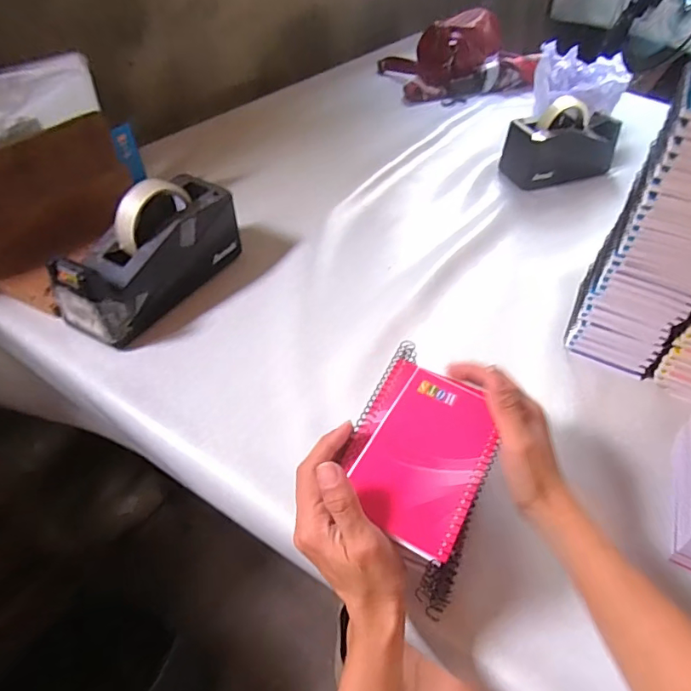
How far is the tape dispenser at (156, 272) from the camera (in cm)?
54.3
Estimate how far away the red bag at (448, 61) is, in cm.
108.1
